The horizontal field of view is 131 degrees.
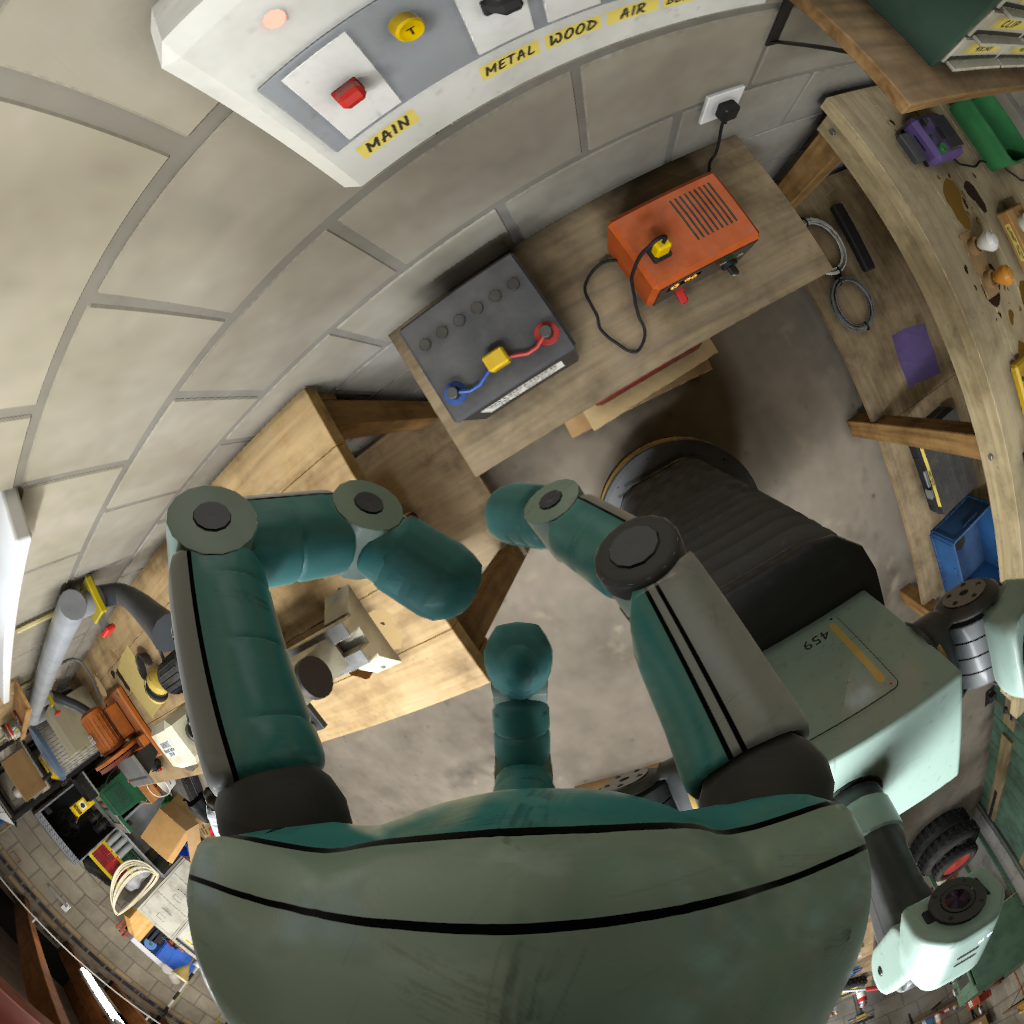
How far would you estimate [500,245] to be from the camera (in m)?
0.709

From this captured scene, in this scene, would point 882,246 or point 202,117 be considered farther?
point 882,246

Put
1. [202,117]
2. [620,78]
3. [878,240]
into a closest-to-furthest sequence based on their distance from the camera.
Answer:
[202,117], [620,78], [878,240]

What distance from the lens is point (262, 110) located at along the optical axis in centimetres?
15.1

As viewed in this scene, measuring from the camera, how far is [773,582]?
17.42 inches

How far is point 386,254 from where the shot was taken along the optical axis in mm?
552

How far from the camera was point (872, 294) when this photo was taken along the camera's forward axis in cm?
106.9

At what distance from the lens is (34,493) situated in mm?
382

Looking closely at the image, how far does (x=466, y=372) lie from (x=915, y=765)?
2.431ft

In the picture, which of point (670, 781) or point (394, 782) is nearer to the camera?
point (670, 781)

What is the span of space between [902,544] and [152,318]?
2.339m

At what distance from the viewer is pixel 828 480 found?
142.2 centimetres

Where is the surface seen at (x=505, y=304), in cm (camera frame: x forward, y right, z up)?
(60.1, -0.9, 30.1)

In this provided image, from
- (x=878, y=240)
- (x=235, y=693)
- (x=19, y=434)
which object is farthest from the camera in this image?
(x=878, y=240)

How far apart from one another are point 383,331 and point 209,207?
526 mm

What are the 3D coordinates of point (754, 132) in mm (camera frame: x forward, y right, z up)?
(598, 510, 798)

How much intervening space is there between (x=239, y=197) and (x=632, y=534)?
1.482ft

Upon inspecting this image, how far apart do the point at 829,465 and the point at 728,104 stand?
4.537ft

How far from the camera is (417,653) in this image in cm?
87.7

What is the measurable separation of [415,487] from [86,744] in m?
2.138

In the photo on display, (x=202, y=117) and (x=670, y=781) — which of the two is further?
(x=670, y=781)

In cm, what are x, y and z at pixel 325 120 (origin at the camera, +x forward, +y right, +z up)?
(18.4, -11.6, 24.3)

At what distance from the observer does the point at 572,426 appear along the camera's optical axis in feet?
4.469
